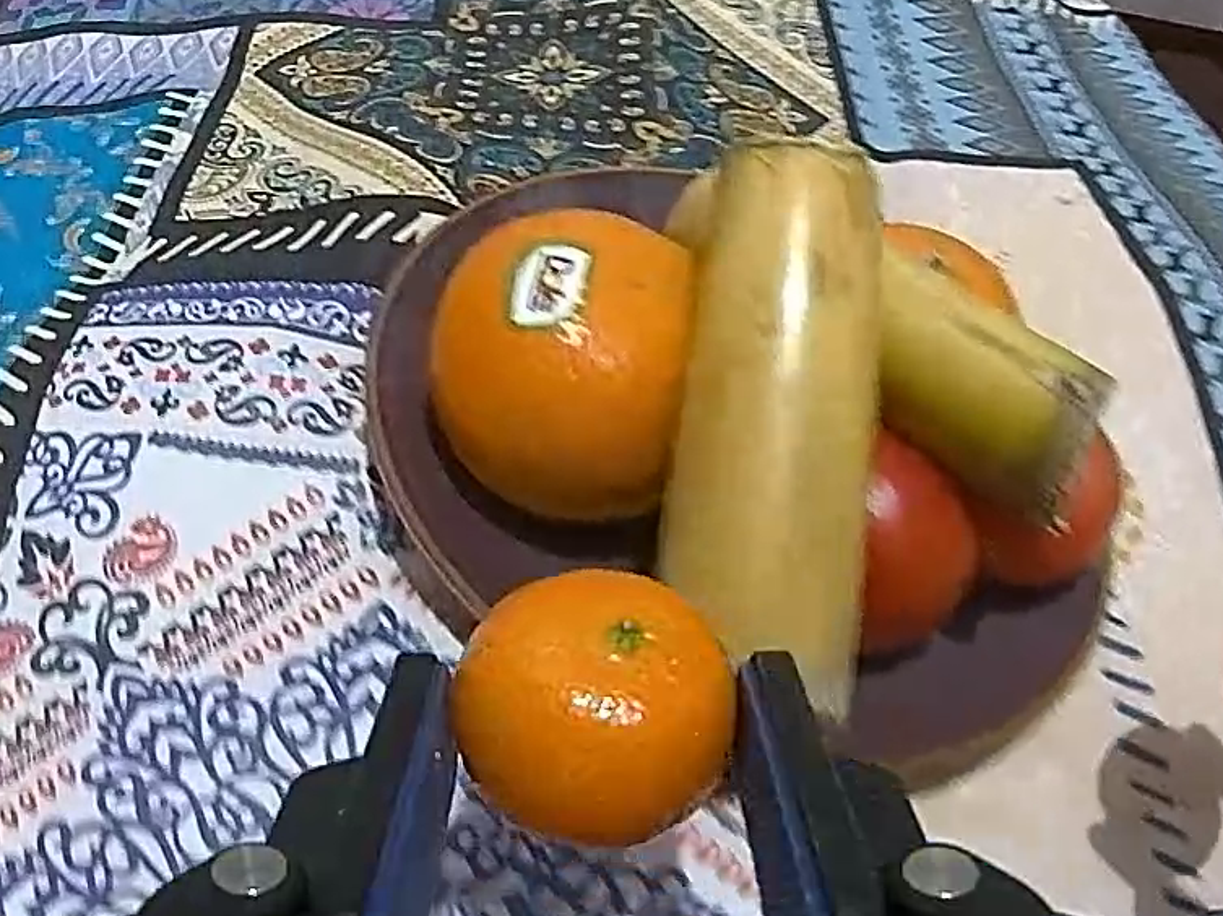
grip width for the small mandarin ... 3.3 cm
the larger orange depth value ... 18.8 cm
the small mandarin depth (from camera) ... 10.7 cm
